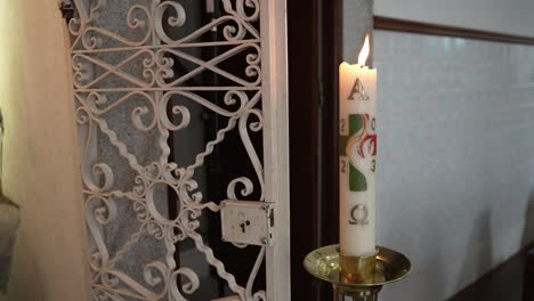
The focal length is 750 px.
Determine whether the door lock plate is narrower than 0.3 metres.
Answer:
Yes.
Is the decorated paschal candle near (357,154)'s width under 0.039 metres?
Answer:
No.
which is bigger between the decorated paschal candle near (357,154) and the candle holder rim
Answer:
decorated paschal candle
